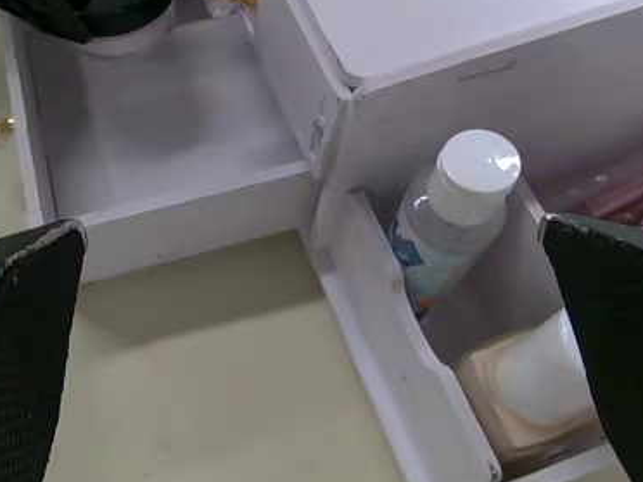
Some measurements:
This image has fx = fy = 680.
What's the range from the camera to the tan pump bottle at x=534, y=380?
I'd say 194 millimetres.
Range to the blue-labelled bottle at x=453, y=215?
The camera is 204 millimetres from the blue-labelled bottle at x=453, y=215.
Range to the spot at x=246, y=303?
Roughly 289 millimetres from the viewpoint.
Please tell me the depth of the spot at x=4, y=323 as seen from the camera.
It's about 69 millimetres away.
Taking the spot at x=493, y=78 as the closer one, how much farther is the spot at x=256, y=387?
The spot at x=256, y=387 sits 60 millimetres further back.
